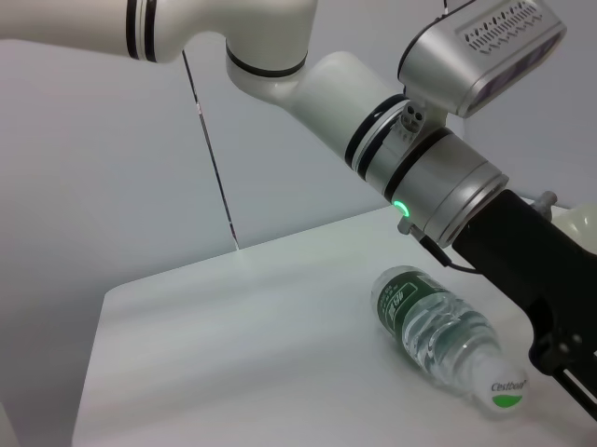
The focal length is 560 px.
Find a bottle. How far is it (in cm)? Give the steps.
Position in the image: (449, 339)
Edge pixels: (426, 371), (473, 310)
Size in the image = sqrt((473 - 426)**2 + (371 - 310)**2) = 77 px
Actual size ~ 5.5 cm
Depth = focal length * actual size / size in the image = 560 * 5.5 / 77 = 40.0 cm
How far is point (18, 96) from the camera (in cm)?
73.3
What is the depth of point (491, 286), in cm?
55.4
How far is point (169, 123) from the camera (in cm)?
79.0
